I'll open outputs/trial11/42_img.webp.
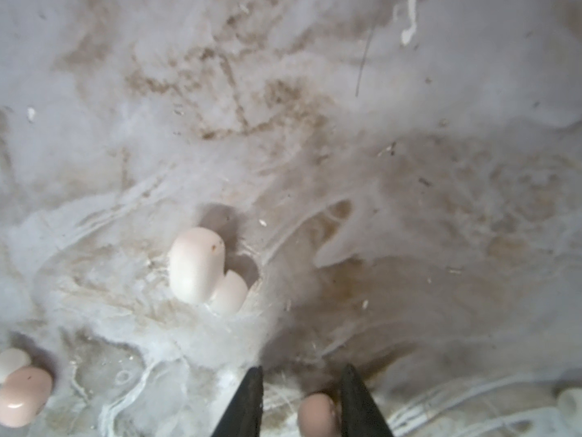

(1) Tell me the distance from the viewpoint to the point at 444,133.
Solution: 7.0 centimetres.
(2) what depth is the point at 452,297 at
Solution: 8.1 centimetres.
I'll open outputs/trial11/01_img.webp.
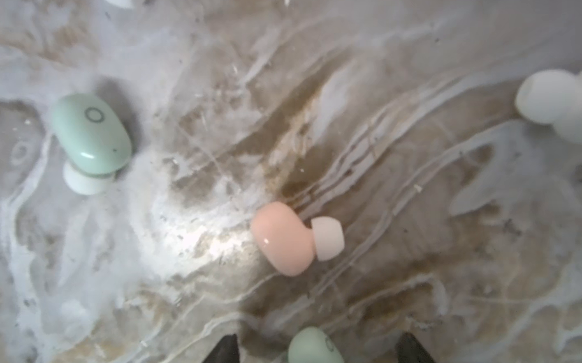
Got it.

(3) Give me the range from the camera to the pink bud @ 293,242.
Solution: 7.8 centimetres.
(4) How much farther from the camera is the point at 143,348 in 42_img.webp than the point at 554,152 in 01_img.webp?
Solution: 3.3 centimetres.
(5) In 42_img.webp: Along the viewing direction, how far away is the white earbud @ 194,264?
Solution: 7.6 centimetres.
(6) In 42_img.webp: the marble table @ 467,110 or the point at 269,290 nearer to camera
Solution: The marble table @ 467,110.
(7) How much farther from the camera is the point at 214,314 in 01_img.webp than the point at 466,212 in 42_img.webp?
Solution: 2.7 centimetres.
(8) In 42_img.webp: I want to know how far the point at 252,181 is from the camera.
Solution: 8.1 centimetres.
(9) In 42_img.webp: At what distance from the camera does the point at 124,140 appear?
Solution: 8.4 centimetres.
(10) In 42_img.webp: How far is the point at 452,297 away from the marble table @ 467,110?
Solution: 5.0 centimetres.
